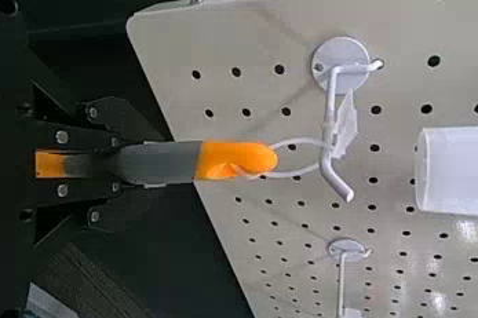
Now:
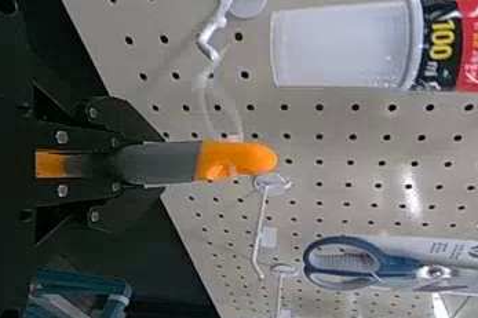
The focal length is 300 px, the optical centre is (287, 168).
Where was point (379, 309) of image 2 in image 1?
out of view
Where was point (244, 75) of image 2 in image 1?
hidden
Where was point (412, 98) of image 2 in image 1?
out of view
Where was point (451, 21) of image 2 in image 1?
out of view
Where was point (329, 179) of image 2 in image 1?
[415, 250]
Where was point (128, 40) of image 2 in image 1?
[209, 113]
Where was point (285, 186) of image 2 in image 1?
[364, 254]
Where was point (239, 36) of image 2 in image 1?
hidden
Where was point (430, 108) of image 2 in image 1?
out of view
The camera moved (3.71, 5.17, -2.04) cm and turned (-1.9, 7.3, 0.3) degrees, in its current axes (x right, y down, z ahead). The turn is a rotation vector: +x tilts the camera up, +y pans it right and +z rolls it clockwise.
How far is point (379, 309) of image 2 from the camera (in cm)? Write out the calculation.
In image 1: out of view, so can't triangulate
Depth by eye ~ 47.4 cm
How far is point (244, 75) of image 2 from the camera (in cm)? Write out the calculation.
In image 1: hidden, so can't triangulate
Depth by eye ~ 23.5 cm
